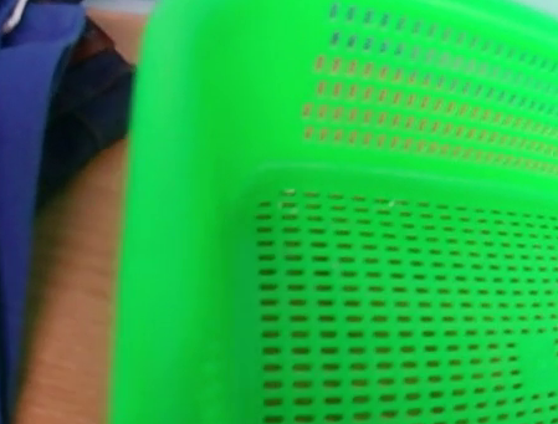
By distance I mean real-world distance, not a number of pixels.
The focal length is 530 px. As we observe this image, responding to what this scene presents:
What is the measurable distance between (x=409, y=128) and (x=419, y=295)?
0.068m

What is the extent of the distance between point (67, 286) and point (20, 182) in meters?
0.048

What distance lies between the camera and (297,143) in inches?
8.34

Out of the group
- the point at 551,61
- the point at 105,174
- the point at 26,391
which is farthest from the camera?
the point at 105,174

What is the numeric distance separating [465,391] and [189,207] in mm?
131

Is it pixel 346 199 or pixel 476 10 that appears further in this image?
pixel 346 199

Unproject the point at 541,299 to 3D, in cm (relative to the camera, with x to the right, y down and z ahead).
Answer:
(11.9, 3.7, 20.8)

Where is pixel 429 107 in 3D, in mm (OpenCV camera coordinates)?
(63, -43, 206)

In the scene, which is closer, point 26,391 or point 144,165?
point 144,165

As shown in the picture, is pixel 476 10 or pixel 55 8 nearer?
pixel 476 10

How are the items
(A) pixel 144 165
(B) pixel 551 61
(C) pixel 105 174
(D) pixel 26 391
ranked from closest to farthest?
1. (A) pixel 144 165
2. (D) pixel 26 391
3. (B) pixel 551 61
4. (C) pixel 105 174

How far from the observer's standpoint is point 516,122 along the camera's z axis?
0.213 metres

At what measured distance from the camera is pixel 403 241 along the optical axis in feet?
0.687

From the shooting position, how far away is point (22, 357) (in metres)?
0.171

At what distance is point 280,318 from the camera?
180 millimetres

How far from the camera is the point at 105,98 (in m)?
0.229

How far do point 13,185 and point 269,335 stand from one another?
4.02 inches

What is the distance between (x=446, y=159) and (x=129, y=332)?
0.177m

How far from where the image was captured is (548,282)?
214 mm

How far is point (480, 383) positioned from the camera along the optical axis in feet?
0.592

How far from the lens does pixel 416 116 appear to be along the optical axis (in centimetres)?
20.9

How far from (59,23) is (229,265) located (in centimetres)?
12.3

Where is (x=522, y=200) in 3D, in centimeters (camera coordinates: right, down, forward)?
(12.3, -0.6, 23.9)
